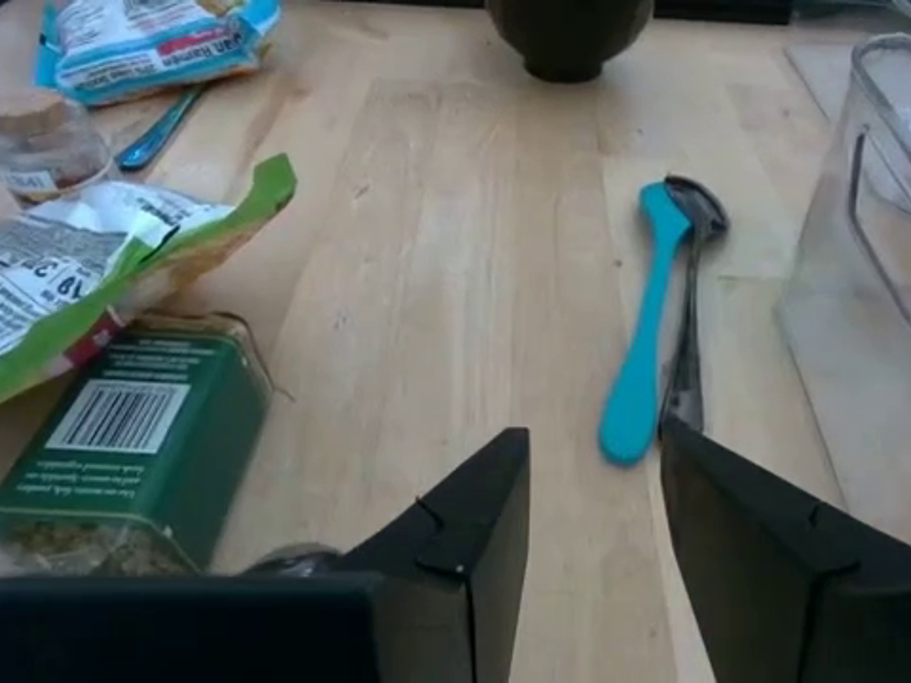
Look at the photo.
**If the camera pans right, will the green-edged snack bag at pixel <52, 276> drift toward the middle of the frame?
[a] yes [b] no**
[b] no

**If this photo were flipped vertically, which side would the green-edged snack bag at pixel <52, 276> be on, left or right?
[a] right [b] left**
[b] left

